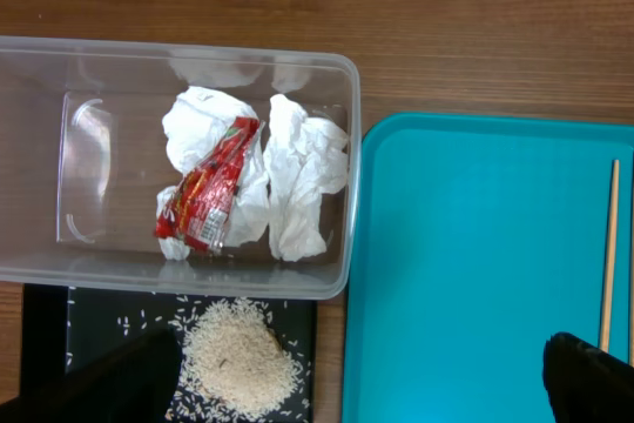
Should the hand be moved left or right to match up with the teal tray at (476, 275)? Right.
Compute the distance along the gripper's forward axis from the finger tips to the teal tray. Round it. About 10 in.
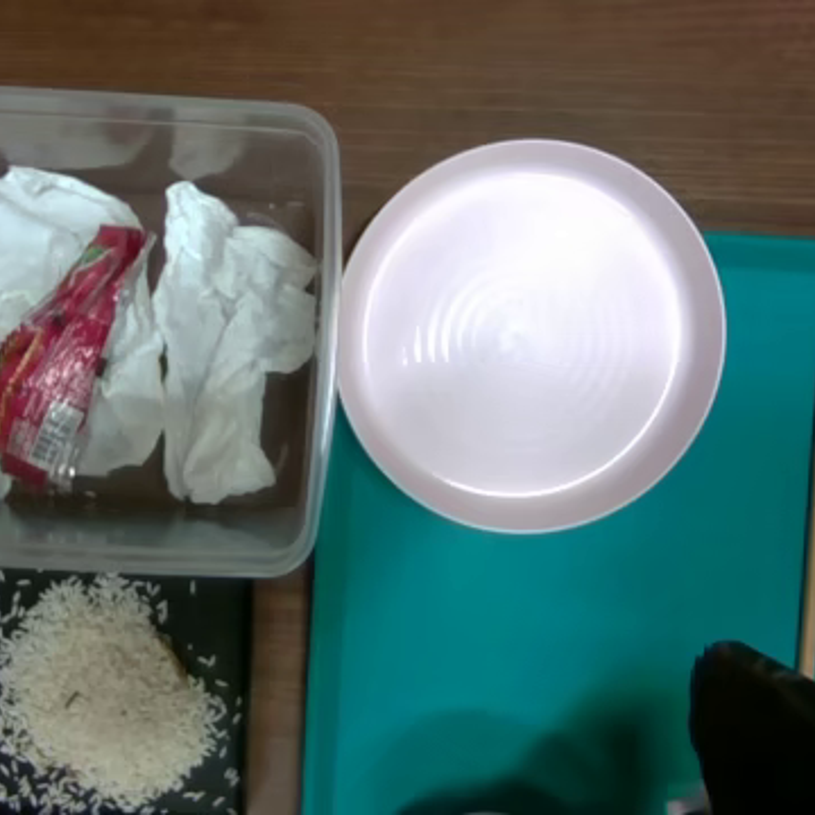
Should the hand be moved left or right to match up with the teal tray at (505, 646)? Right.
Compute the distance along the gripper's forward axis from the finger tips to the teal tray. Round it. About 9 in.
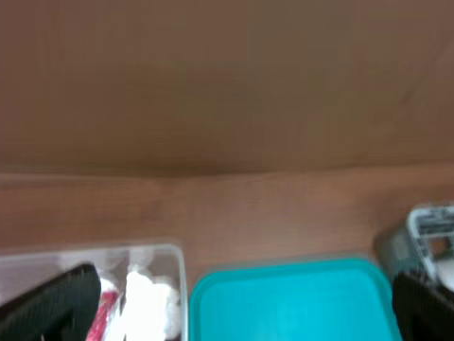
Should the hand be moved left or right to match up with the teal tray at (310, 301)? Right.
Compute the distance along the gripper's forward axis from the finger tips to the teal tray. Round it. About 10 in.
